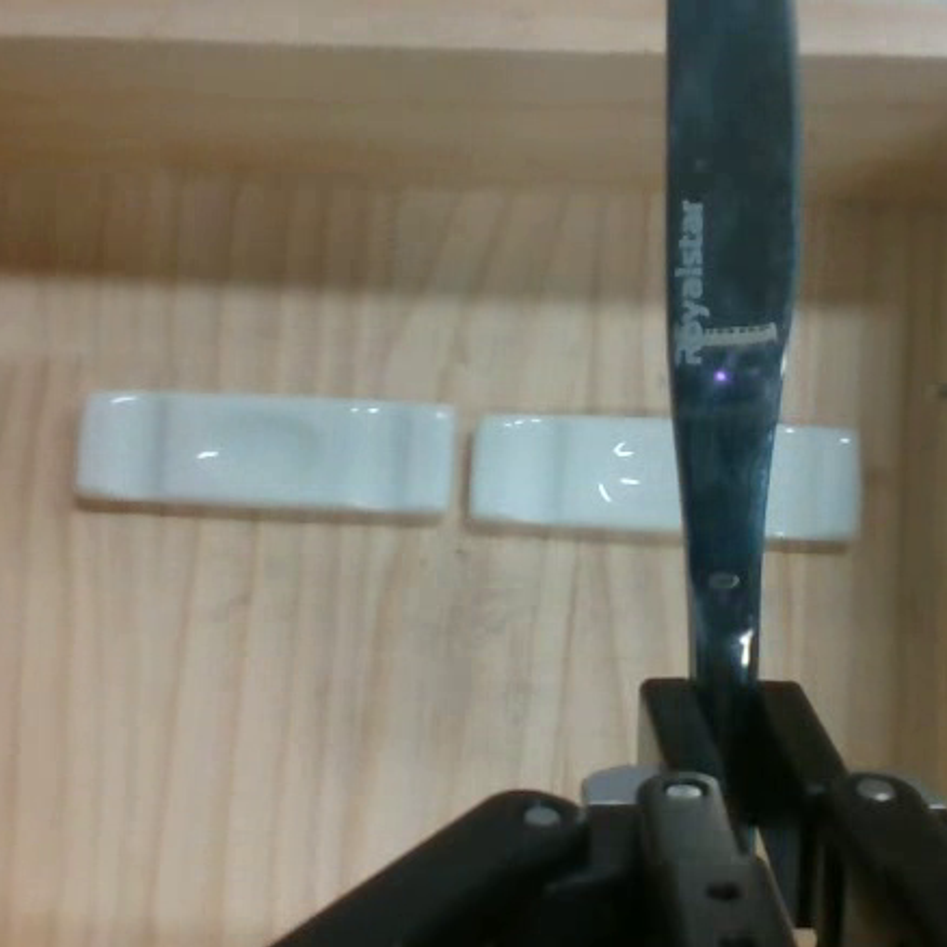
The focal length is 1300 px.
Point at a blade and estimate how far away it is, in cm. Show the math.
Pixel: (734, 107)
Edges: (671, 378), (782, 379)
Span in pixels = √((782 − 671)² + (379 − 378)²) = 111 px
Physical span ≈ 1.5 cm
Distance = focal length × physical span ÷ span in pixels = 1300 × 1.5 ÷ 111 = 17.6 cm
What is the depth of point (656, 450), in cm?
37.8
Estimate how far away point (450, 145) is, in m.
0.378
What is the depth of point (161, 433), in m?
0.389
